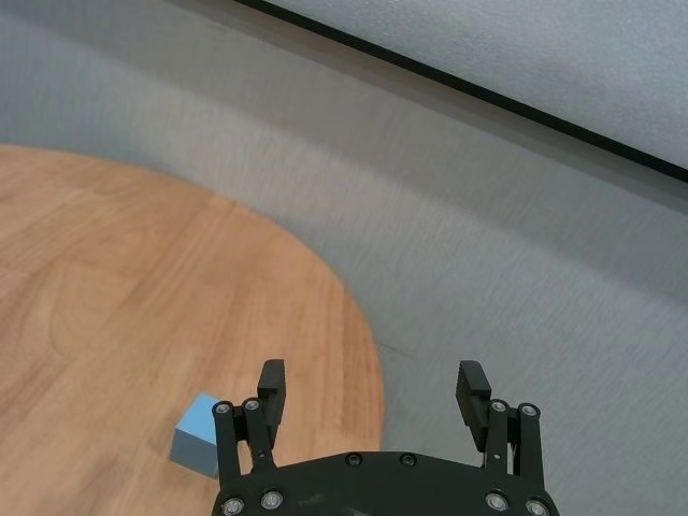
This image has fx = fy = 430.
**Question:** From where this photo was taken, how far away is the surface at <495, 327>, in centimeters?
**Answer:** 56.7 centimeters

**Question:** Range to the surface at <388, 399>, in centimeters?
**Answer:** 66.0 centimeters

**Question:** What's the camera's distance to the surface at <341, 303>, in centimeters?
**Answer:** 46.4 centimeters

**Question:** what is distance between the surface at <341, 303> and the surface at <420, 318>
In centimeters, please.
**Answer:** 17.2 centimeters

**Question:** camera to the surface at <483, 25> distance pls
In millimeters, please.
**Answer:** 425 millimeters

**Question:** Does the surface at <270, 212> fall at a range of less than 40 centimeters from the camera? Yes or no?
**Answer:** No

